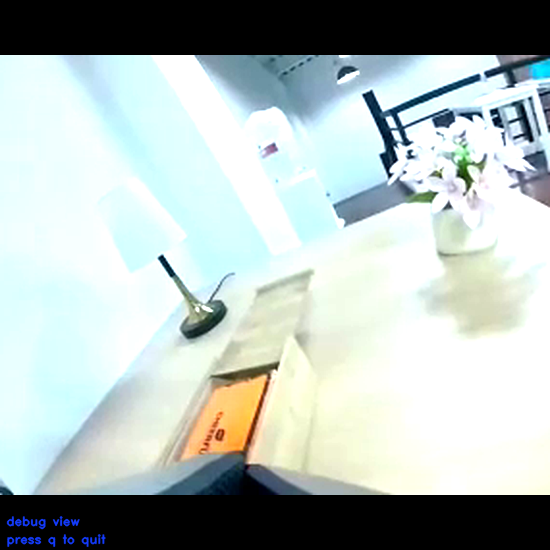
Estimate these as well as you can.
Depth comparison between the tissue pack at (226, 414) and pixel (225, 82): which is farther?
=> pixel (225, 82)
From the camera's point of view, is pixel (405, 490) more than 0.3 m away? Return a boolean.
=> false
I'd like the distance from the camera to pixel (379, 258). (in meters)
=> 0.57 m
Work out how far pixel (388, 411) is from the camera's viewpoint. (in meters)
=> 0.27 m
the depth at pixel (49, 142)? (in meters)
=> 0.72 m
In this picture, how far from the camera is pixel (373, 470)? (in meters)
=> 0.22 m
